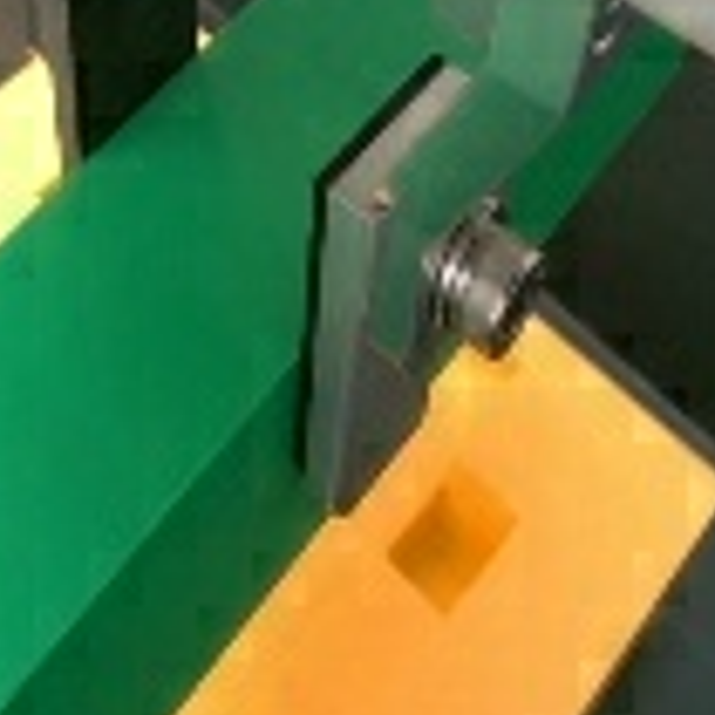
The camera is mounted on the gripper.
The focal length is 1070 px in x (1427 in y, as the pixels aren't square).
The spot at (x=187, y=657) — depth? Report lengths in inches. 5.6 in
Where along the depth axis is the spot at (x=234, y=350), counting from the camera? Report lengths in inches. 5.3 in
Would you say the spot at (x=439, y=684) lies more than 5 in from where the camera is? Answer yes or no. yes
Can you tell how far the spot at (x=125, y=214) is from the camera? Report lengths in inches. 5.7 in
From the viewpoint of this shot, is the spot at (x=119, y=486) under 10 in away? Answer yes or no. yes
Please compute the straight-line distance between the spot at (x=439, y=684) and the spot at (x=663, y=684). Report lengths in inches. 4.0 in
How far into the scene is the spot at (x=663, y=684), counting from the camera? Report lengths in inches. 13.0 in
